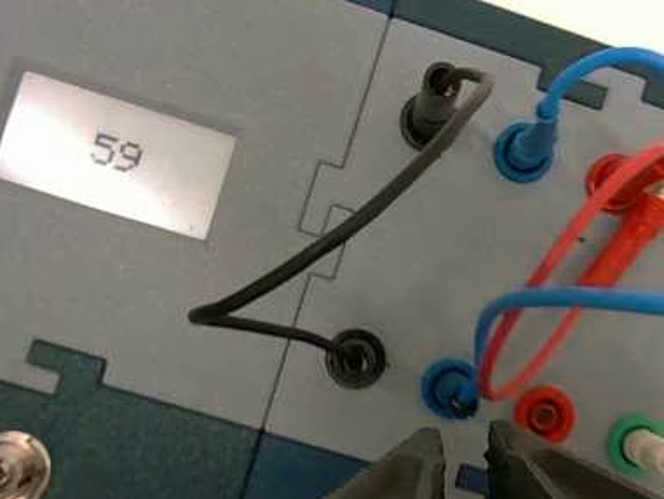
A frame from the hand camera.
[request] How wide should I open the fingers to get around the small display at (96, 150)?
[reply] 25 mm.
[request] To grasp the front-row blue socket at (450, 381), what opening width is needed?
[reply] 13 mm.
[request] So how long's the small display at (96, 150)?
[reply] 50 mm.
